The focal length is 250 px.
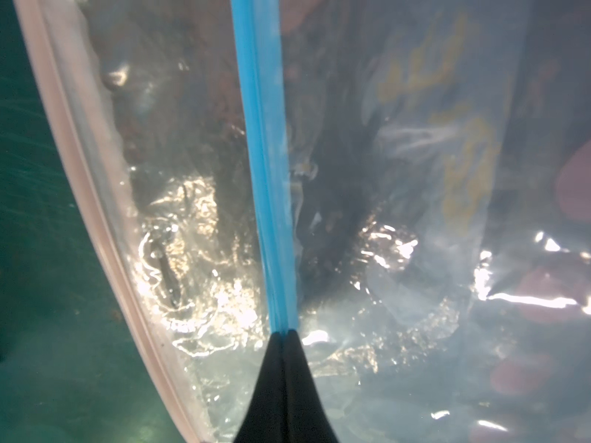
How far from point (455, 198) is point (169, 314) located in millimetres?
116

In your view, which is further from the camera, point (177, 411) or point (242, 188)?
point (177, 411)

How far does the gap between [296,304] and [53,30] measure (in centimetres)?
11.3

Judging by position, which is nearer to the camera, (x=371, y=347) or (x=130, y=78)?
(x=130, y=78)

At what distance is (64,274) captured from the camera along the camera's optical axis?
0.326ft

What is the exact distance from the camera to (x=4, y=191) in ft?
0.274

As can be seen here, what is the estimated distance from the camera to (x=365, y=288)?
0.098 m

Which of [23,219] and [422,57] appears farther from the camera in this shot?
[23,219]

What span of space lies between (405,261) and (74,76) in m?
0.120

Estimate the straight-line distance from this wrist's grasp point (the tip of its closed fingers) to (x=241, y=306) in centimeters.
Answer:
2.1

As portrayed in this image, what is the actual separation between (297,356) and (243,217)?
0.046 m

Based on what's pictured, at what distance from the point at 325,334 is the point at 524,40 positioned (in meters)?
0.107

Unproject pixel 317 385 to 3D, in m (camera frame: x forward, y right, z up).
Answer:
(0.122, 0.010, -0.072)

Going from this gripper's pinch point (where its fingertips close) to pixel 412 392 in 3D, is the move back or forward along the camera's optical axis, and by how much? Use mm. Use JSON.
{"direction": "forward", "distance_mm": 24}

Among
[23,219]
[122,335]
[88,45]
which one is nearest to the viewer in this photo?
[88,45]

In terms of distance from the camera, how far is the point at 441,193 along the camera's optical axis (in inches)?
3.22

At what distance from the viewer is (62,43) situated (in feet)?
0.208

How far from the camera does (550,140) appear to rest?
75 millimetres

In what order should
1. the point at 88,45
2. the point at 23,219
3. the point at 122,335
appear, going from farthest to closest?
the point at 122,335, the point at 23,219, the point at 88,45

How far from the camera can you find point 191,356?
11.7cm

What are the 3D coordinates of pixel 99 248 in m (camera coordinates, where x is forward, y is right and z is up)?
(0.093, -0.078, -0.010)

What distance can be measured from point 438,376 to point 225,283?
0.326 feet

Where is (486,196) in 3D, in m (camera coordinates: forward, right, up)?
(0.082, 0.059, 0.008)

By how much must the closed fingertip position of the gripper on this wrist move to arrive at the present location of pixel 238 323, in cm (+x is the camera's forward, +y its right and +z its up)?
(1.0, -1.9, 0.5)

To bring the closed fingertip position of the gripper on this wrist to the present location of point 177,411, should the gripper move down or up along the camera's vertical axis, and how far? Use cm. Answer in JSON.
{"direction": "down", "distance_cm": 4.7}

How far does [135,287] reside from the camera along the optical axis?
3.92 inches

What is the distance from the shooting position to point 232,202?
84mm
